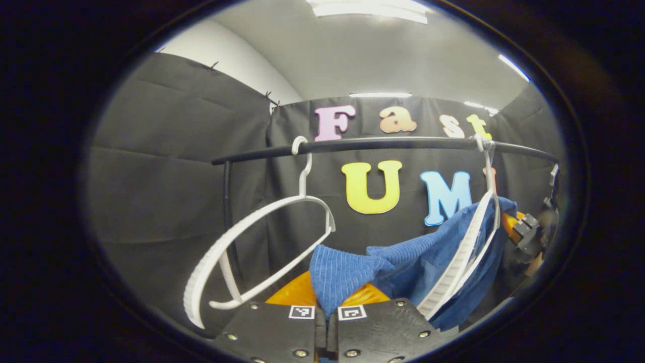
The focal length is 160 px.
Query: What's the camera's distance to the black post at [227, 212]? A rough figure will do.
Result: 26 cm
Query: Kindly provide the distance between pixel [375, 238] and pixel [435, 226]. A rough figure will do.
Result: 32 cm
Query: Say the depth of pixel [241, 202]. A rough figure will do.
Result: 80 cm
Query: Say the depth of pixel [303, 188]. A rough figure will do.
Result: 21 cm
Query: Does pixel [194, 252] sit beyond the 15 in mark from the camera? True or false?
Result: true
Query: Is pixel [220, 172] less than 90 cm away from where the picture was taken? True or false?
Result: true
